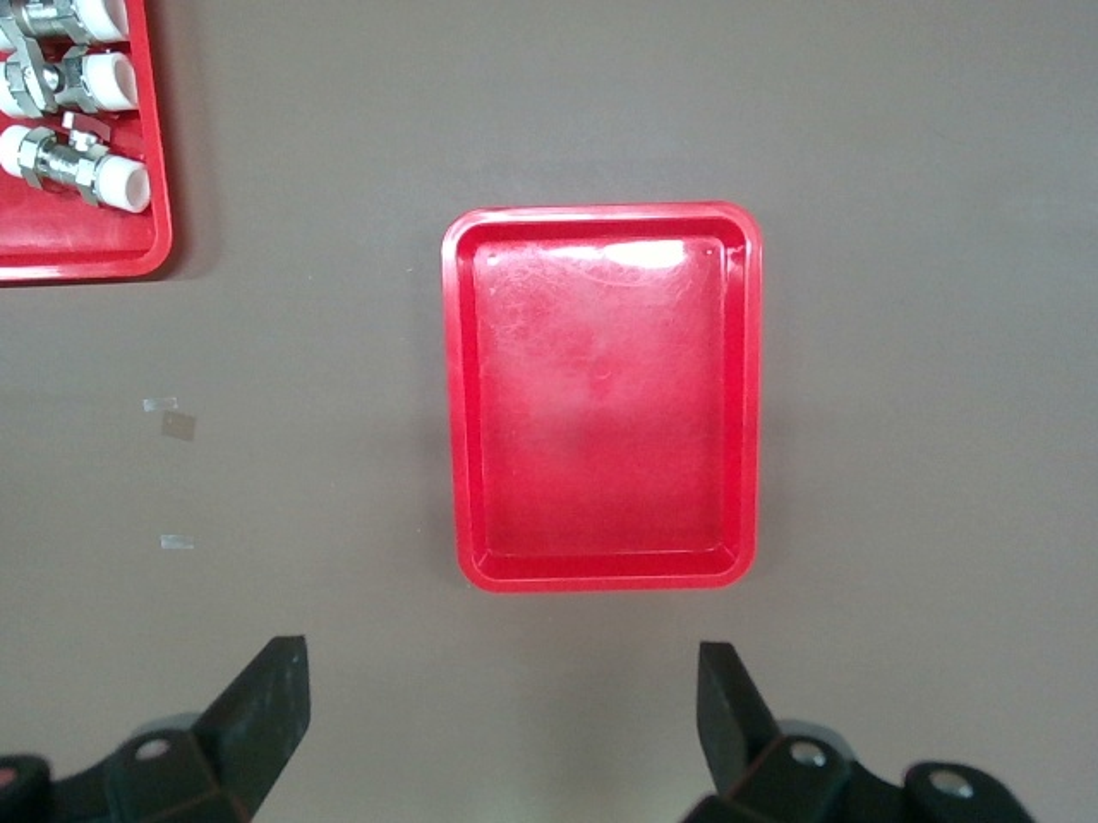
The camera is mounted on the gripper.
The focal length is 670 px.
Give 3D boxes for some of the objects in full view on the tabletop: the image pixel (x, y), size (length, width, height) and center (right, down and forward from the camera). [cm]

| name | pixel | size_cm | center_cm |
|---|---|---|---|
| red plastic tray | [604, 360] | [32.9, 26.3, 3.0] | [4.8, -0.7, 57.9] |

